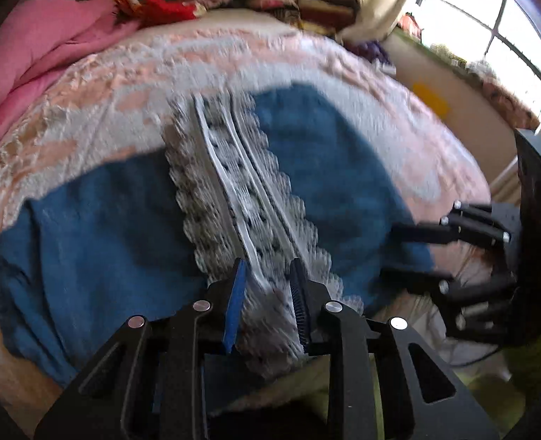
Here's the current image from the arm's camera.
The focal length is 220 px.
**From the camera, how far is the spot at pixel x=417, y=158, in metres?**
0.245

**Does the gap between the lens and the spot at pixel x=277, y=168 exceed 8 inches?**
no

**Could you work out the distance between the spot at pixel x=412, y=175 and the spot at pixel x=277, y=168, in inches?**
7.2

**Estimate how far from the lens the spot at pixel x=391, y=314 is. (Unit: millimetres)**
157

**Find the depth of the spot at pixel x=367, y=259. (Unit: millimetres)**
152

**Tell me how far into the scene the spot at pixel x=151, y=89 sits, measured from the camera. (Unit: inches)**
8.5

